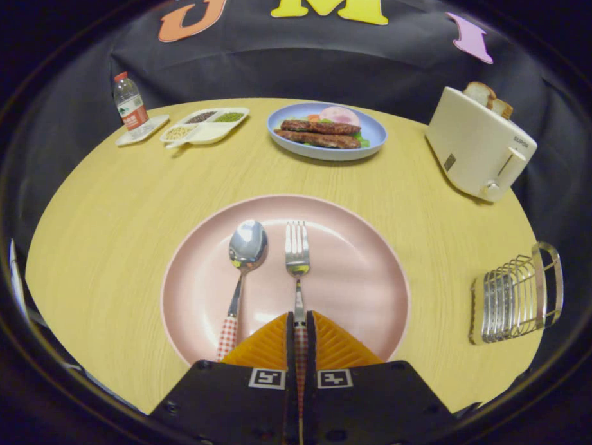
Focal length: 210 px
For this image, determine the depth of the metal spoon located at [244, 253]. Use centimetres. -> Its depth is about 17.4cm.
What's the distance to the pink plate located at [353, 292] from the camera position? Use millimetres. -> It's roughly 164mm from the lens.
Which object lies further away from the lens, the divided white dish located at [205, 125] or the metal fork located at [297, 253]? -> the divided white dish
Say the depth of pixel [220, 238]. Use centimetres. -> Maybe 18.4cm.
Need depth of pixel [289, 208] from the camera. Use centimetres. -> 20.3cm from the camera.
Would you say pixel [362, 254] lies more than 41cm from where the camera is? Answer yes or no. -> No
